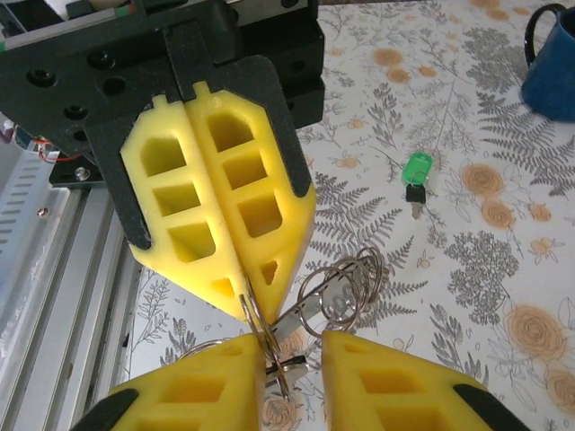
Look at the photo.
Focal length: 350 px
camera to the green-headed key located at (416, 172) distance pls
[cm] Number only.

33.8

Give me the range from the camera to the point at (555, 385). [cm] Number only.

24.2

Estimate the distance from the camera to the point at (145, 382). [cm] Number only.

6.7

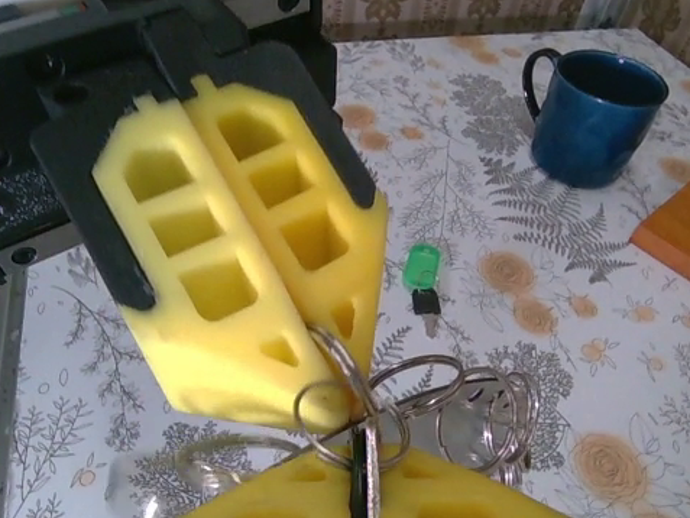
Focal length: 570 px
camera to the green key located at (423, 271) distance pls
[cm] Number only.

39.2

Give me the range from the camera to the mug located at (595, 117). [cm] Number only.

42.9

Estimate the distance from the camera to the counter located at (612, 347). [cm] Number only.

36.8

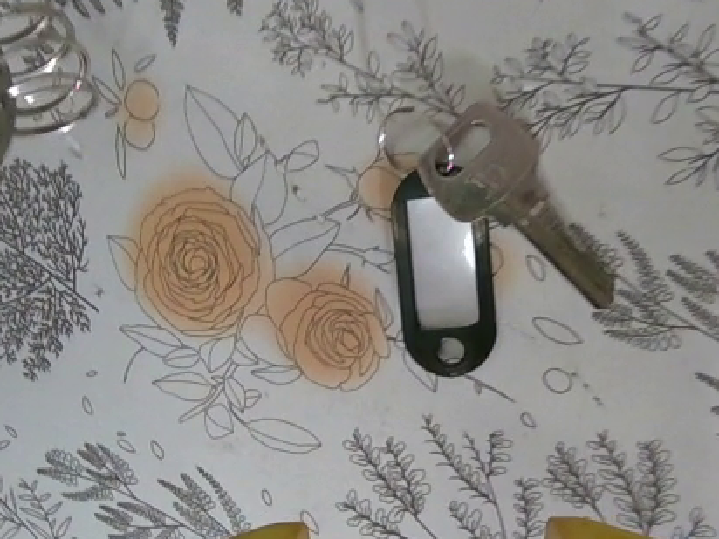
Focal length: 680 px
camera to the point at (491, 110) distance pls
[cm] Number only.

14.9

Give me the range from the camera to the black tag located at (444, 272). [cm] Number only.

15.6

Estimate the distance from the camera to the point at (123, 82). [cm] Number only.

18.4

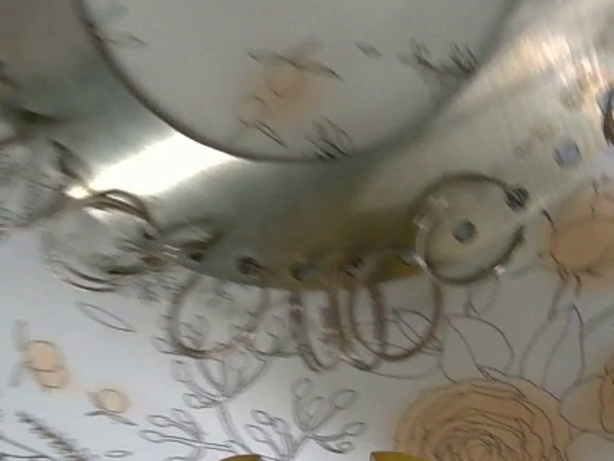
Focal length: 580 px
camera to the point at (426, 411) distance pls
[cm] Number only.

12.8

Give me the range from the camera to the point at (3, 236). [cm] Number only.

13.3

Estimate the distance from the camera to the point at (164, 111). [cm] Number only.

11.9

